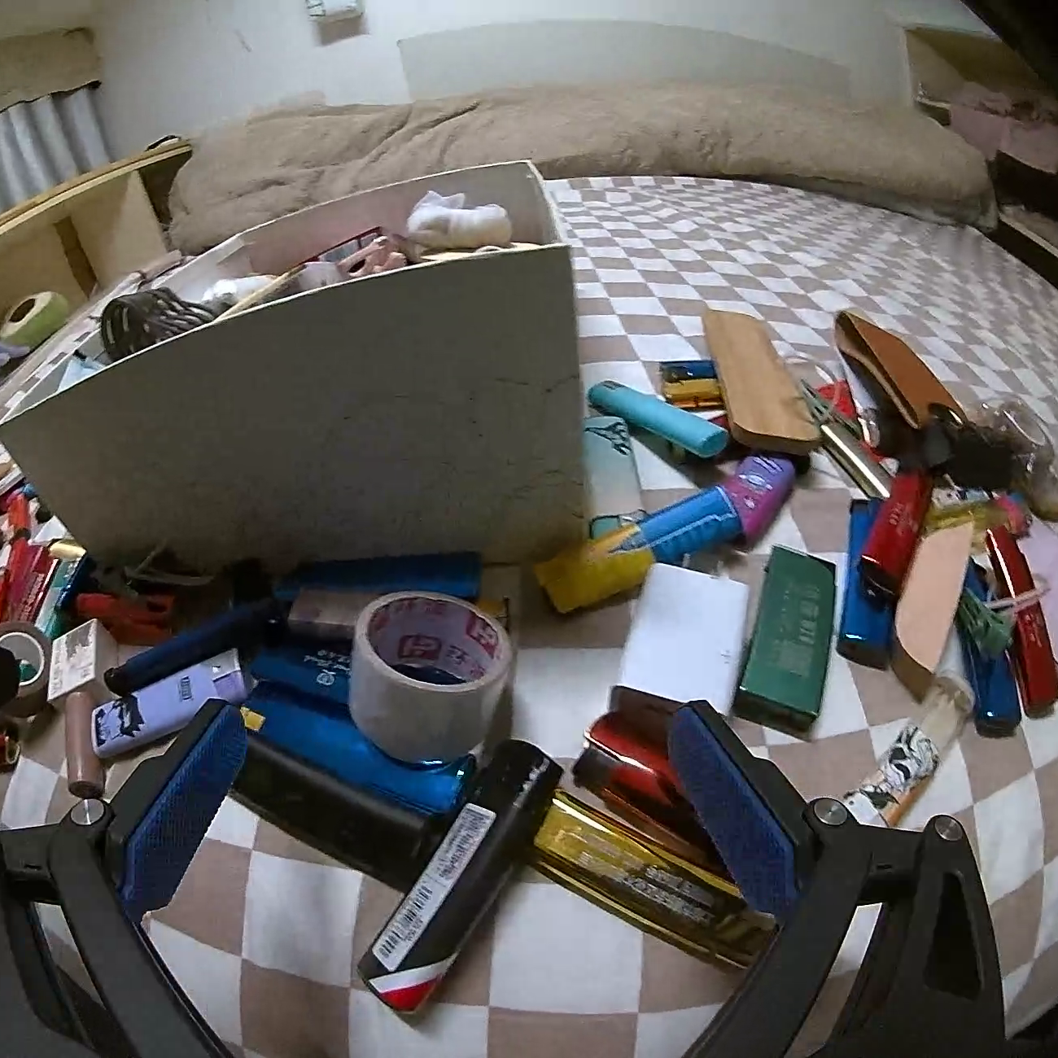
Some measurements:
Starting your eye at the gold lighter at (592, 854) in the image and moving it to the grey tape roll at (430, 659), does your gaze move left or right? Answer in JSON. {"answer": "left"}
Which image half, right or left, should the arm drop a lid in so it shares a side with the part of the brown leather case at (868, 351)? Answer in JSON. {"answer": "right"}
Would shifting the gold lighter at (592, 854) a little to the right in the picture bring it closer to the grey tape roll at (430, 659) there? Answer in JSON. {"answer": "no"}
